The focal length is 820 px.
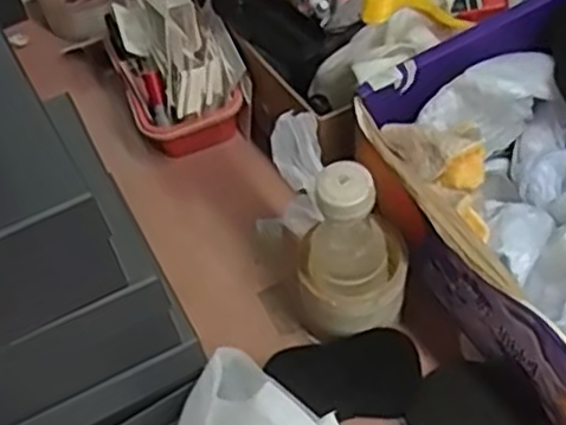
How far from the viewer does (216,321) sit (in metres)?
0.715

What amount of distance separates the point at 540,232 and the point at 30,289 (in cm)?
35.8

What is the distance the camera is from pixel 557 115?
2.223ft

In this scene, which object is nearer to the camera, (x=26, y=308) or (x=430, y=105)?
(x=26, y=308)

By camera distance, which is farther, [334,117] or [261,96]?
[261,96]

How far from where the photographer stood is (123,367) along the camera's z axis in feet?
1.904

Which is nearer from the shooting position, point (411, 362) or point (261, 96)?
point (411, 362)

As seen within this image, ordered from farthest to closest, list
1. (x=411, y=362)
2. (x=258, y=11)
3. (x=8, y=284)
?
(x=258, y=11)
(x=411, y=362)
(x=8, y=284)

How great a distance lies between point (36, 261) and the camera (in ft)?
1.462

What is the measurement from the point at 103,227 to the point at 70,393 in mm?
171

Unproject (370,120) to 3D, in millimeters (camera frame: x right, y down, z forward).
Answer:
(69, -72, 643)

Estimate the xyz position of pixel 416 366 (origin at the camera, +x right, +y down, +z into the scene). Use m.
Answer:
(0.106, 0.122, 0.639)

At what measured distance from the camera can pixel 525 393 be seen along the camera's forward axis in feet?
2.036

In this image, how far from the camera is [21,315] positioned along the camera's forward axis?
476 mm

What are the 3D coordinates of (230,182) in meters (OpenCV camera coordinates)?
(-0.050, -0.028, 0.807)

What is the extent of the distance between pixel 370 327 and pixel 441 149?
152mm

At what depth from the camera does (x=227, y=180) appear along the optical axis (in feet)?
2.659

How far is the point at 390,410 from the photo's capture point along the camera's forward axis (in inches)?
25.08

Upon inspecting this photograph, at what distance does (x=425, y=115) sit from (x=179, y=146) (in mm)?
257

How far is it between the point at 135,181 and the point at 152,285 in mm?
341

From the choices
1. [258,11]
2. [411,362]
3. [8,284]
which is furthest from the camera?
[258,11]

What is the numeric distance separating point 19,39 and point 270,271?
41.2 centimetres

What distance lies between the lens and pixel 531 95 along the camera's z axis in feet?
2.149
